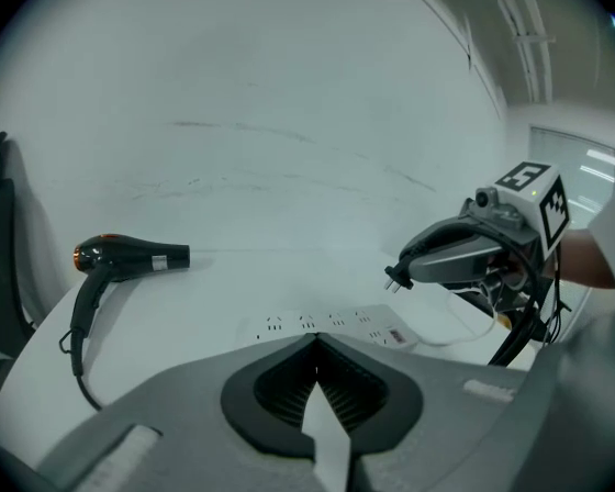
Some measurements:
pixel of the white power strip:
(333, 325)
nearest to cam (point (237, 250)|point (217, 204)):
Point (217, 204).
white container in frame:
False.
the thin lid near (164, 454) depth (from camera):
Not found.
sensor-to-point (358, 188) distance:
50.4 centimetres.
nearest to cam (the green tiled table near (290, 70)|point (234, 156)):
No green tiled table in this image.
